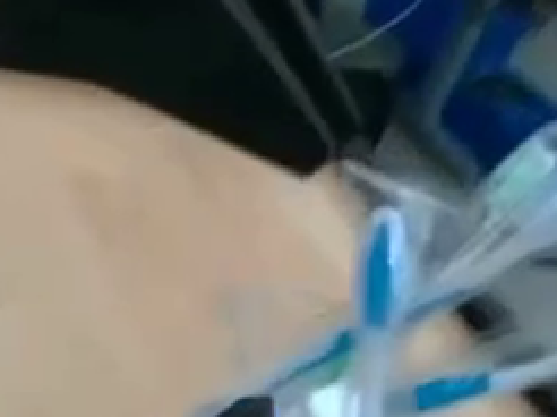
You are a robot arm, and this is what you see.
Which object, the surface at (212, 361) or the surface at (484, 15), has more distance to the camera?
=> the surface at (484, 15)
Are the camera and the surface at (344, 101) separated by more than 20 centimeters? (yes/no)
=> yes
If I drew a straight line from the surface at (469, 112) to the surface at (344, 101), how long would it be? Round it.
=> 304 centimeters
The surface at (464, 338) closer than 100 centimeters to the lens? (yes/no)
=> yes
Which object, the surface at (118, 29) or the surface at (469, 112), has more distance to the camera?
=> the surface at (469, 112)
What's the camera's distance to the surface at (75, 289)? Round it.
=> 43 centimeters
